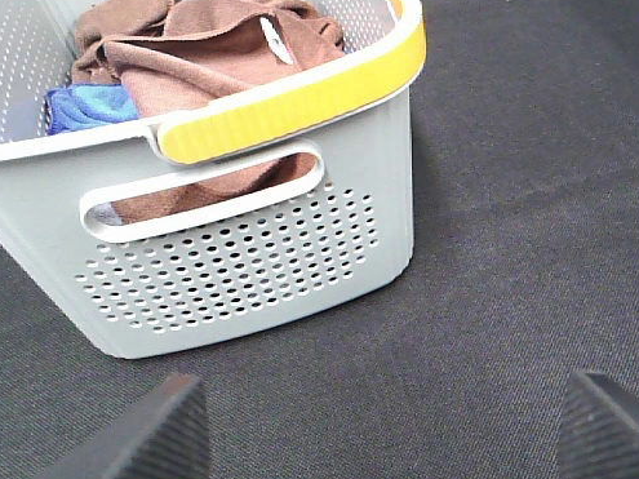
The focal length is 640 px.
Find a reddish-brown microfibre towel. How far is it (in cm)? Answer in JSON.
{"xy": [205, 36], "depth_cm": 50.3}
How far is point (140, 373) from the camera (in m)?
0.42
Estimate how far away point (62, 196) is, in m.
0.31
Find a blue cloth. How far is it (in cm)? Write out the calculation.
Position in the image: (94, 103)
Opposite edges: (45, 113), (129, 96)
Apparent span = sqrt((129 - 45)^2 + (113 - 96)^2) = 86 px
Real span: about 6.5 cm
Depth = focal length * real span / apparent span = 640 * 6.5 / 86 = 48.4 cm
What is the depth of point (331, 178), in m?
0.35
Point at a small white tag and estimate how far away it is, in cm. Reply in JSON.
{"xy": [278, 38], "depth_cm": 51.4}
